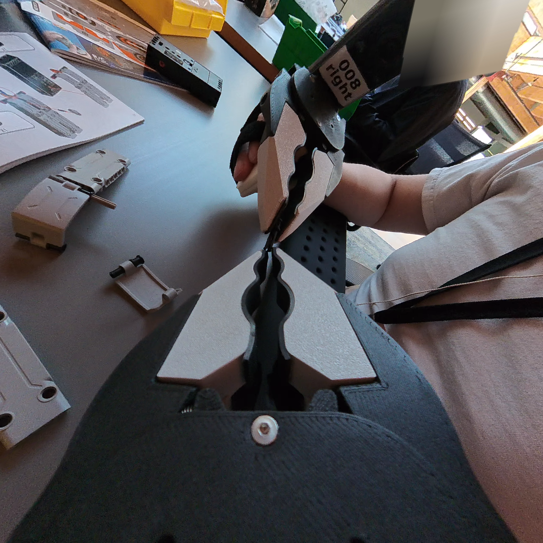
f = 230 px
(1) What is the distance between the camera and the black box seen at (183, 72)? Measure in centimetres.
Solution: approx. 33.2 centimeters
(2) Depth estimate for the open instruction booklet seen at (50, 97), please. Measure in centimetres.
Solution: approx. 20.7 centimeters
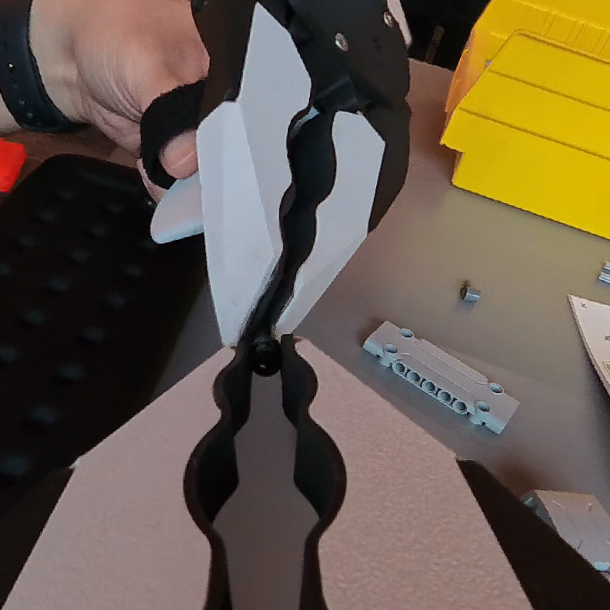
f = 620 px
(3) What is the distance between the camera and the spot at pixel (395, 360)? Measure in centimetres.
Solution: approx. 28.4 centimeters
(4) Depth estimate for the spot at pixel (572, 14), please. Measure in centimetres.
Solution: approx. 55.4 centimeters
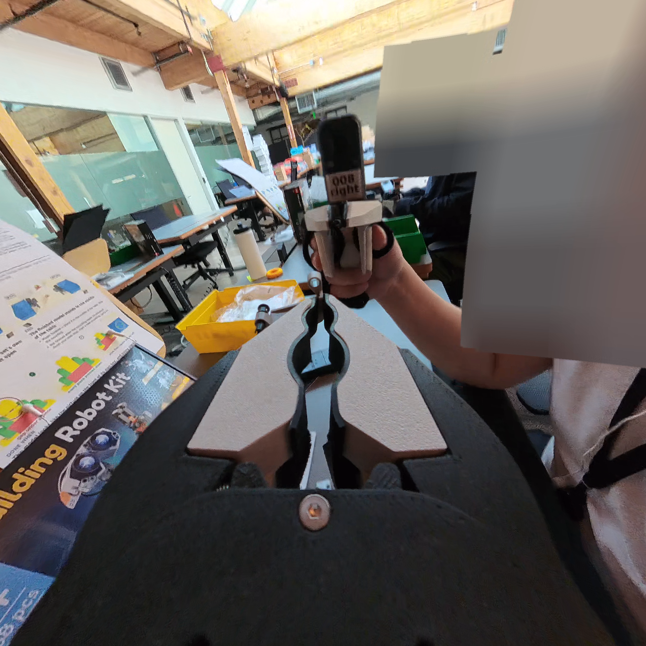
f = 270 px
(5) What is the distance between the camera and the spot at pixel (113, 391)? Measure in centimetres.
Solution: approx. 36.5 centimeters
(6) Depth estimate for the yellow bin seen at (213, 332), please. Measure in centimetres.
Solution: approx. 70.0 centimeters
